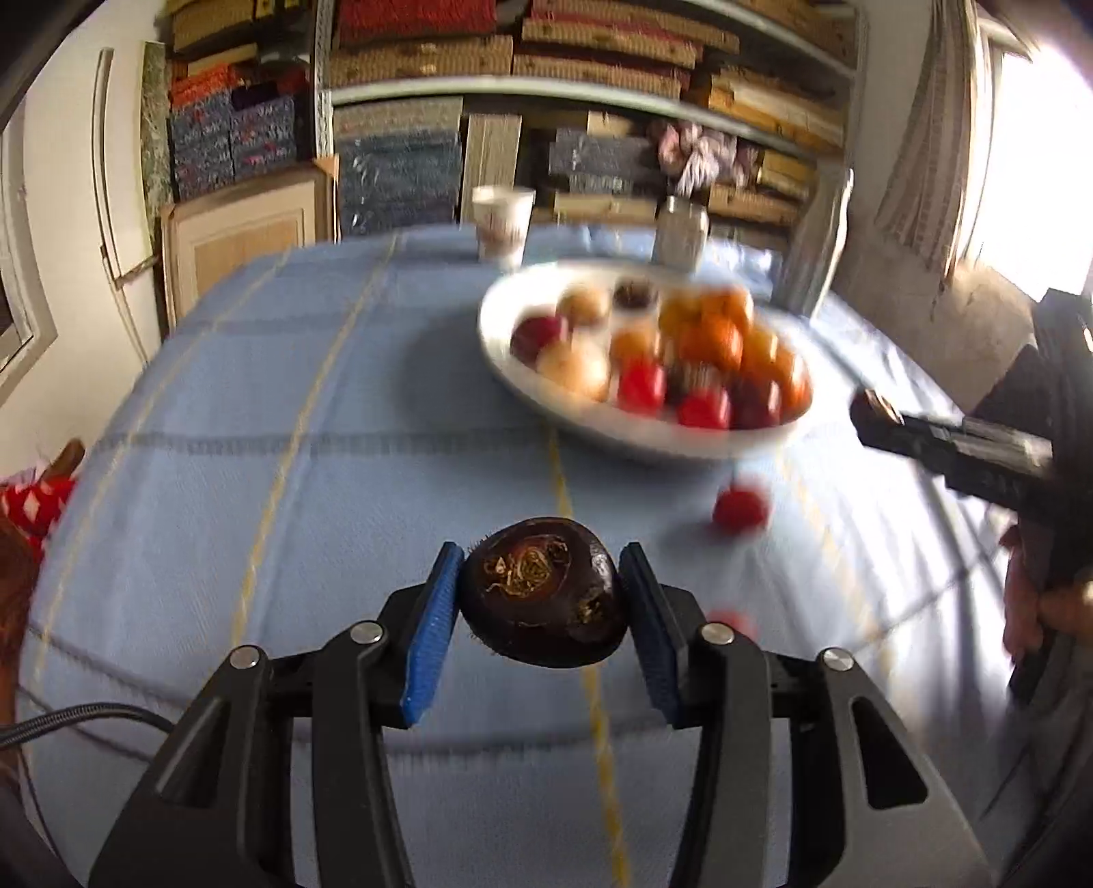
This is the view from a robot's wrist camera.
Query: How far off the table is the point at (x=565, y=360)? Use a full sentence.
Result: The point at (x=565, y=360) is 4 cm above the table.
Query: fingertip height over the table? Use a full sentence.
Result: The tool tip's height over the table is 5 cm.
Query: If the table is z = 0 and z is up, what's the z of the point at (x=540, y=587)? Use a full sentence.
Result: The point at (x=540, y=587) is 7 cm above the table.
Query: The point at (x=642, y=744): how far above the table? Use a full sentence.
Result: Measured up from the table, the point at (x=642, y=744) is at 0 cm.
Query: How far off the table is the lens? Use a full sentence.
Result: The camera is 17 cm above the table.
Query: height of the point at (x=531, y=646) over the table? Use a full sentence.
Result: Measured up from the table, the point at (x=531, y=646) is at 7 cm.
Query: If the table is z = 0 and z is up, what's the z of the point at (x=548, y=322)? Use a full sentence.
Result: Relative to the table, the height of the point at (x=548, y=322) is 4 cm.
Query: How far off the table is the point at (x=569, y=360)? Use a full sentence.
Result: Relative to the table, the height of the point at (x=569, y=360) is 4 cm.
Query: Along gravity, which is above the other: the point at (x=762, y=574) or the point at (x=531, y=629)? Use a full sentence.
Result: The one that's higher is the point at (x=531, y=629).
